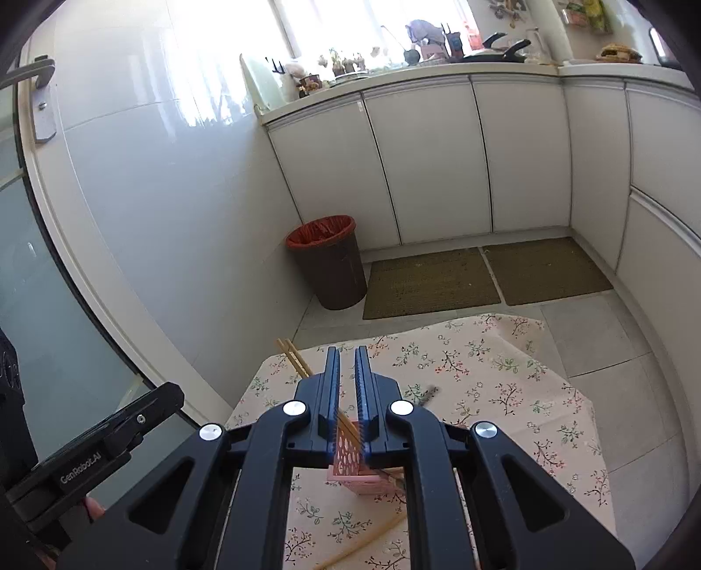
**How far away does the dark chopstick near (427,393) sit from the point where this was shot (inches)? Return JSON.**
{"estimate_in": 14.6}

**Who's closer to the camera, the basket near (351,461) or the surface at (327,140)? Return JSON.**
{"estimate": "basket near (351,461)"}

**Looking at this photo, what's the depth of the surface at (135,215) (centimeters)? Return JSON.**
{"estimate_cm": 41.4}

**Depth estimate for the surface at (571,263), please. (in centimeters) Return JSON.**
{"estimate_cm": 80.7}

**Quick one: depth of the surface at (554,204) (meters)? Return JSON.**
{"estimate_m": 0.840}

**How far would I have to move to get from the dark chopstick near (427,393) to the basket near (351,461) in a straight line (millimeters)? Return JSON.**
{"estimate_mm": 165}

